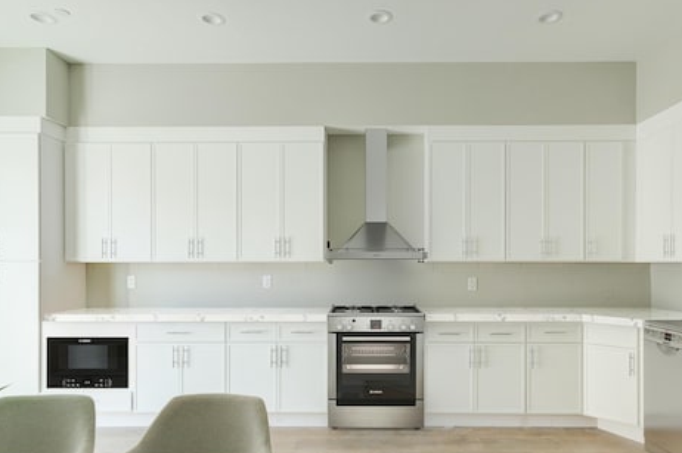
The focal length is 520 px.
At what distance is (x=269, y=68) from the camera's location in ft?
16.0

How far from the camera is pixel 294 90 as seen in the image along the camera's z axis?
15.9 feet

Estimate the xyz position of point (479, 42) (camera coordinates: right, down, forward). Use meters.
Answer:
(1.14, -1.51, 4.31)

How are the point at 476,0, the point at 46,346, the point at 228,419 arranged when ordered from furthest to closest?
the point at 46,346 → the point at 476,0 → the point at 228,419

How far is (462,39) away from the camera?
14.0 ft

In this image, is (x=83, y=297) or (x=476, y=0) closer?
(x=476, y=0)

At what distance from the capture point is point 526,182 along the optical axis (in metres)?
4.58

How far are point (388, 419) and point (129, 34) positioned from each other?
12.3ft

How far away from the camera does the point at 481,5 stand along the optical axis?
3686 mm

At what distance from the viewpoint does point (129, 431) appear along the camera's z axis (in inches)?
172

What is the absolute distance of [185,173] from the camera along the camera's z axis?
15.7 feet

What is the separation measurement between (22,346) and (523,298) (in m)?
4.40

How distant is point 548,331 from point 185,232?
3.28m

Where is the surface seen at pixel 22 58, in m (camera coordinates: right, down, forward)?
(-2.66, -1.40, 4.64)

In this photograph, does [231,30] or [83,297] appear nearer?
[231,30]

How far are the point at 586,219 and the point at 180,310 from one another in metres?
3.70

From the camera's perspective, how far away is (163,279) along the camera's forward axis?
5.06m

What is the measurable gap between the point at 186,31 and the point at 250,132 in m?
0.94

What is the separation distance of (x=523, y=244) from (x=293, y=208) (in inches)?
82.0

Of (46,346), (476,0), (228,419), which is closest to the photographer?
(228,419)

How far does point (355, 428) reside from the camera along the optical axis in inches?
167

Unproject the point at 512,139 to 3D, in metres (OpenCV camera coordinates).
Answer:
(1.55, -0.78, 4.62)
